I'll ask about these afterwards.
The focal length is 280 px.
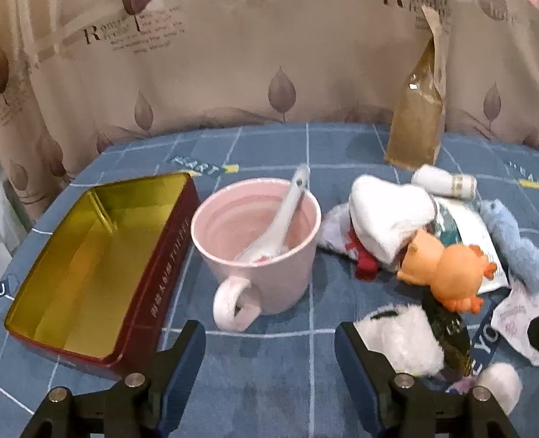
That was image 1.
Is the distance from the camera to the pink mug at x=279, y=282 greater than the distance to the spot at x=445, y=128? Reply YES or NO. NO
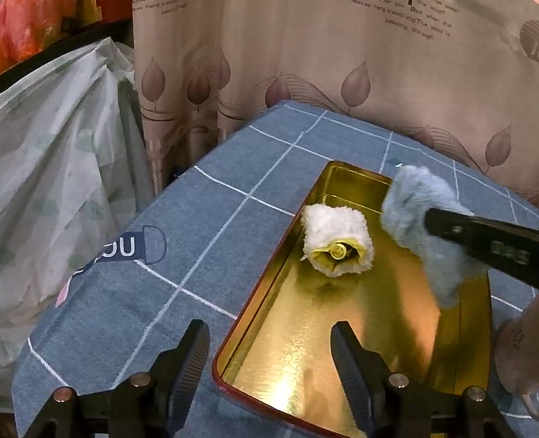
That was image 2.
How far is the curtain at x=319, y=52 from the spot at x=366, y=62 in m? 0.083
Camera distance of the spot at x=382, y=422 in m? 0.055
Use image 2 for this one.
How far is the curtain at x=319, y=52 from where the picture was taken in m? 0.423
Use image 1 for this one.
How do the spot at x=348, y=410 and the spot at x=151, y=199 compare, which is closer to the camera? spot at x=348, y=410
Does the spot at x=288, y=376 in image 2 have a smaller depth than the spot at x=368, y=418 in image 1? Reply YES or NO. NO
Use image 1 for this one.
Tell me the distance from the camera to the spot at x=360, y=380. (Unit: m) 0.075
